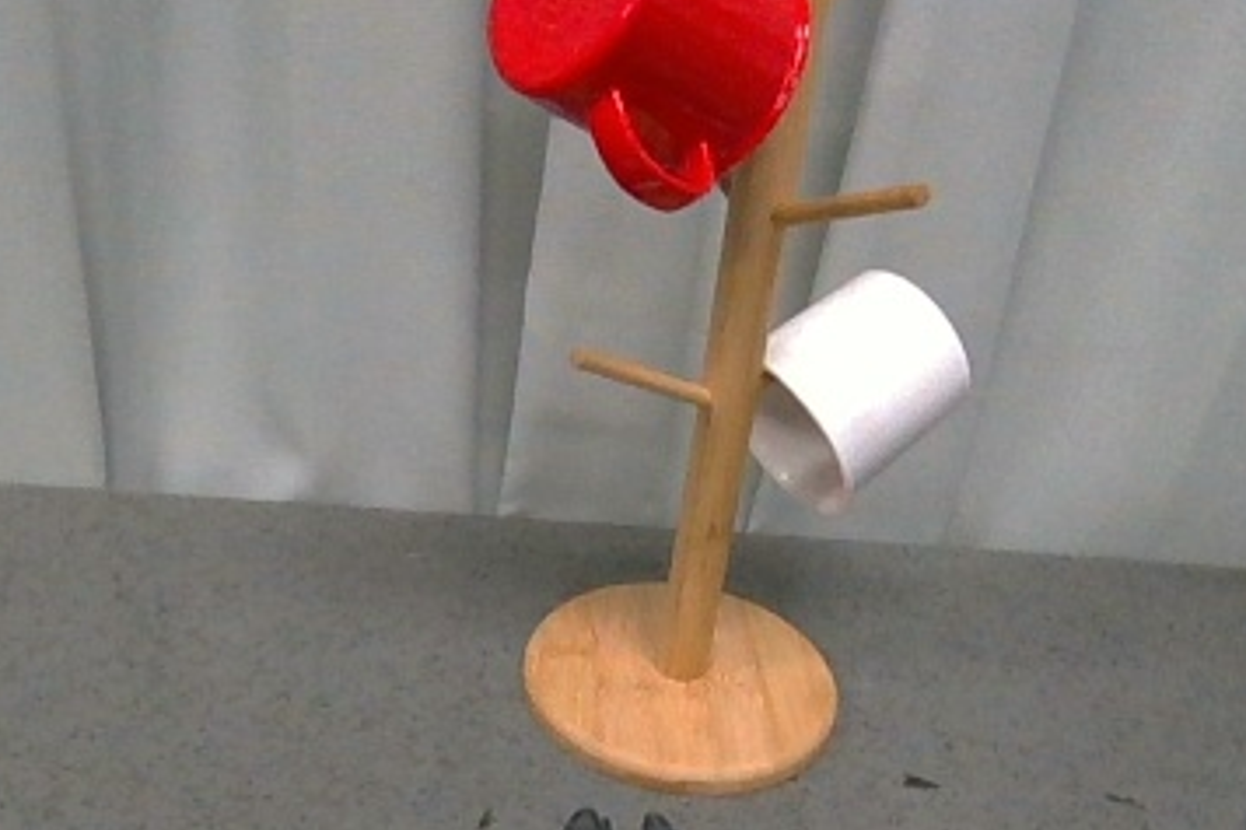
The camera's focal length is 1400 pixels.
<question>I need the width of the white cup at (866, 365).</question>
<answer>6.0 centimeters</answer>
<question>Estimate depth: the red mug at (656, 26).</question>
<answer>38.1 centimeters</answer>
<question>Report the longest visible dimension of the white cup at (866, 365).</question>
<answer>9.1 centimeters</answer>
<question>how far apart the red mug at (656, 26) and the wooden mug tree at (670, 681)</question>
<answer>27.4 centimeters</answer>
